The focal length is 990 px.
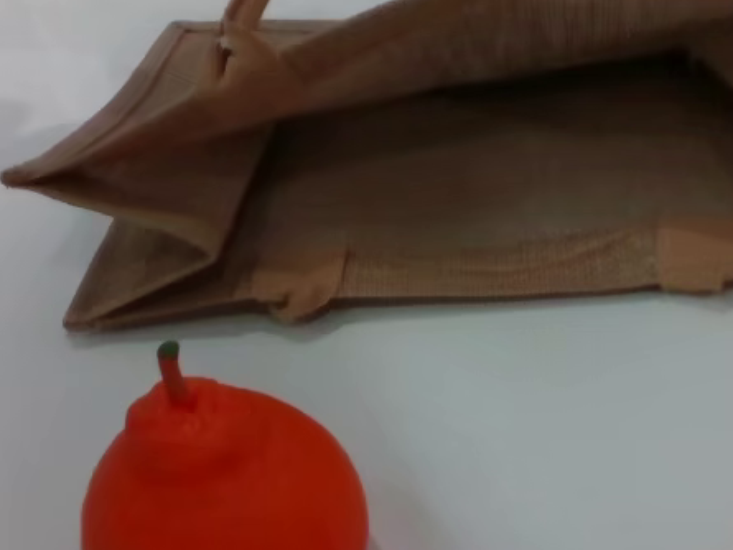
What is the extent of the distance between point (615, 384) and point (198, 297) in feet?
0.571

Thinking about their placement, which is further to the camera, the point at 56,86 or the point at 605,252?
the point at 56,86

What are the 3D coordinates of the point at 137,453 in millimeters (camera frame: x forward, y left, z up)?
(280, 65, -51)

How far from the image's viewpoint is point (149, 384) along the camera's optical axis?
40.3 centimetres

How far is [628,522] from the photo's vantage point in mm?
327

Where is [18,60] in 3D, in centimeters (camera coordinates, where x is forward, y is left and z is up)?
(67.2, 23.5, 14.5)

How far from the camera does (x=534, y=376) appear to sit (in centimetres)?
37.9

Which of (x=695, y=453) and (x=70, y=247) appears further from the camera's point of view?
(x=70, y=247)

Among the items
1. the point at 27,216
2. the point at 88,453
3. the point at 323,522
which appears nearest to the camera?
the point at 323,522

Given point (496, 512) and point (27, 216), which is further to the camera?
point (27, 216)

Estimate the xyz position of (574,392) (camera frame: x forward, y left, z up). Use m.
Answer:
(0.370, -0.076, -0.043)

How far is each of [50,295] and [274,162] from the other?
0.407 ft

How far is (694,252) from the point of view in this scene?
0.406 m

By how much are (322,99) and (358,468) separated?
0.529 feet

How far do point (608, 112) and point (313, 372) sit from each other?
0.658 ft

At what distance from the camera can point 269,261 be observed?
0.435 metres

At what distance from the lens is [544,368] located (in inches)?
15.01

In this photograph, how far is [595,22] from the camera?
409 mm

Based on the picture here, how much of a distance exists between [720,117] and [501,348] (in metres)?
0.170

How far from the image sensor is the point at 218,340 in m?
0.418

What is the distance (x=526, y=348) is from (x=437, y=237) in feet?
0.231

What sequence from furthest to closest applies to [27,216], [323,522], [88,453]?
[27,216] > [88,453] > [323,522]

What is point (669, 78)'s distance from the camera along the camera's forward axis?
0.506 meters
